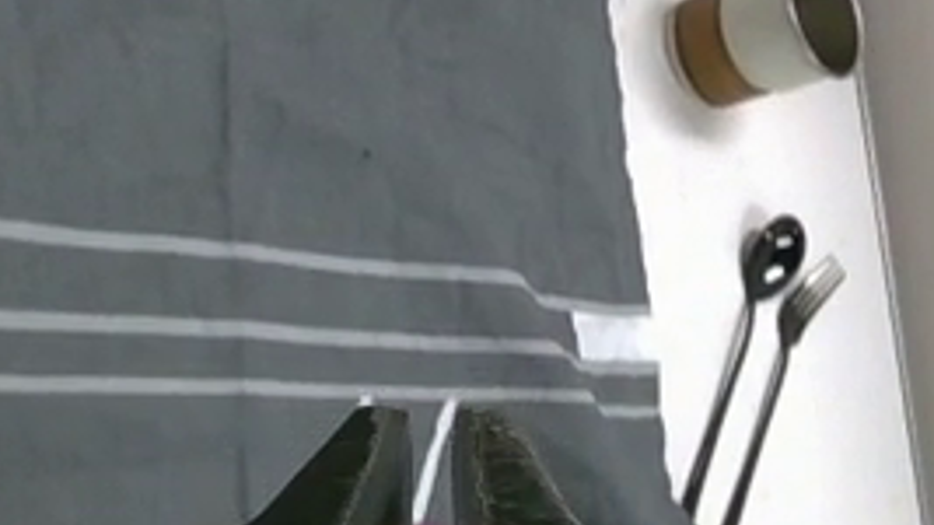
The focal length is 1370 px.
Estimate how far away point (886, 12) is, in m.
0.993
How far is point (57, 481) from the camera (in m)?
0.448
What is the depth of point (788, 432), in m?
0.793
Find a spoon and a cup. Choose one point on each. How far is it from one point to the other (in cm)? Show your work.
Spoon: at (774, 246), depth ~ 79.5 cm
Cup: at (767, 33), depth ~ 73.0 cm
Gap across the image ~ 11.4 cm
Depth gap = 79.5 - 73.0 = 6.5 cm
Straight-line distance = sqrt(gap across the image**2 + depth gap**2) = sqrt(11.4**2 + 6.5**2) = 13.1 cm
